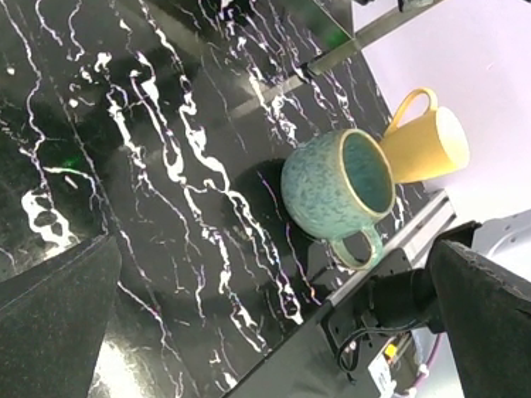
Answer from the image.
Question: Once the picture is given a quarter turn to the left, is the teal mug at <339, 194> positioned lower or higher than the yellow mug at <424, 149>?
A) lower B) higher
Answer: A)

Question: If a divider were set up midway between the teal mug at <339, 194> and the yellow mug at <424, 149>, which compartment would the teal mug at <339, 194> end up in, from the camera's view: right or left?
A) left B) right
Answer: A)

